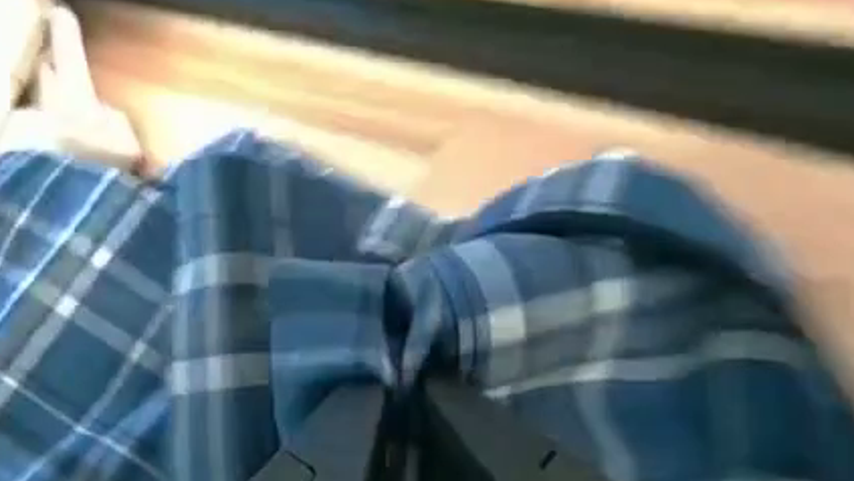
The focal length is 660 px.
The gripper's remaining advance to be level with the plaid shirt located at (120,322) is 3.4 inches.
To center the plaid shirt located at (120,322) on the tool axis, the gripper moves 3.1 inches to the left and 1.0 inches down.
